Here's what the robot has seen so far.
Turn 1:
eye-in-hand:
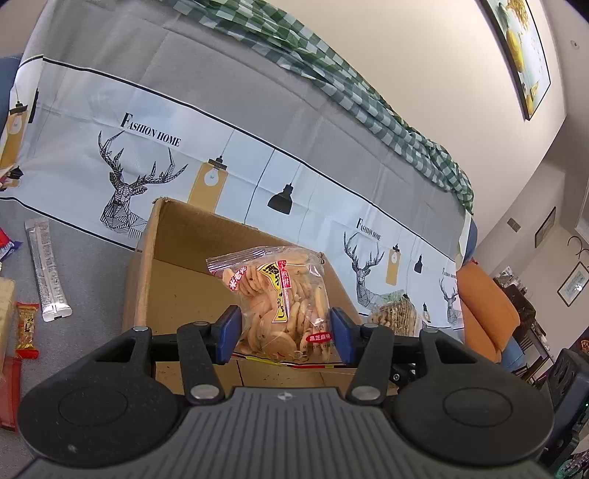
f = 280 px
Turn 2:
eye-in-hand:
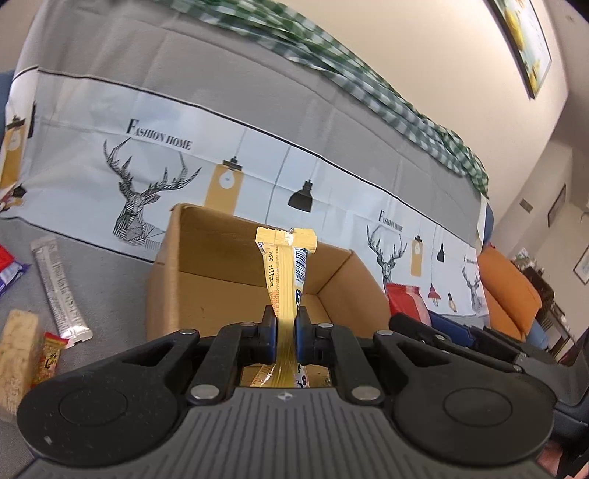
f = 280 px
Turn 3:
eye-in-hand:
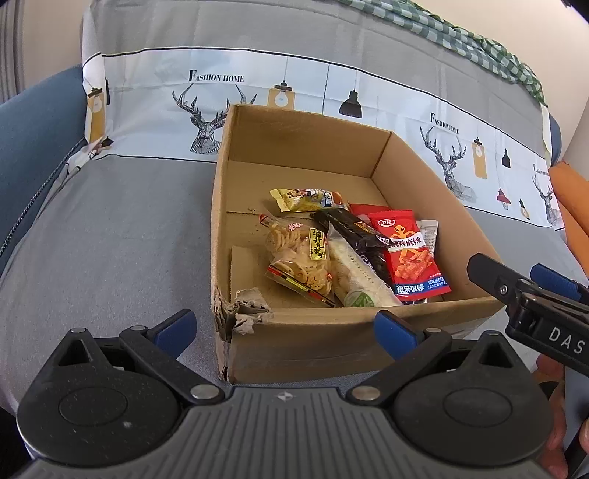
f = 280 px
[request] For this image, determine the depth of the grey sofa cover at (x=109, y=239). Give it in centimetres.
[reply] 30.6 centimetres
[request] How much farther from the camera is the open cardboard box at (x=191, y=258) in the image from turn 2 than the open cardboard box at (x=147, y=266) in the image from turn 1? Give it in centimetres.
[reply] 11.9 centimetres
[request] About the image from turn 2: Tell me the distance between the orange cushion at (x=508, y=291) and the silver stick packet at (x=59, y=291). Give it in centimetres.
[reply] 151.2 centimetres
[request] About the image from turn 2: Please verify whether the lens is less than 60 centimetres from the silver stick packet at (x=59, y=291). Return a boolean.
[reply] True
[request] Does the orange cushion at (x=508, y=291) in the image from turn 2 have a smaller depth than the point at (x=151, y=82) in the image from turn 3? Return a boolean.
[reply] False
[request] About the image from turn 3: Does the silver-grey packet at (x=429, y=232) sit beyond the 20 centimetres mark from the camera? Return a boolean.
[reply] True
